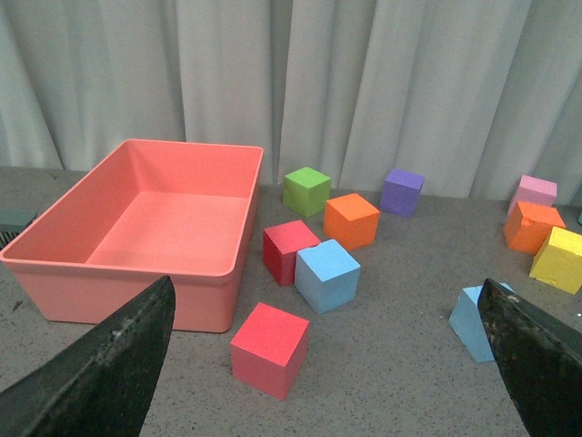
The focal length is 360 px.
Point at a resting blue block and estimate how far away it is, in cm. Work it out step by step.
Location: (326, 270)
Edges: (297, 287), (355, 261)
Apparent size = √((355 − 297)² + (287 − 261)²) = 64 px
Actual size ≈ 8.4 cm
Depth = focal length × actual size ÷ apparent size = 360 × 8.4 ÷ 64 = 47.2 cm
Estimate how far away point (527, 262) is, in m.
0.569
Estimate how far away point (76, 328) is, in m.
0.411
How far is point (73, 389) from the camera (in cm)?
6.1
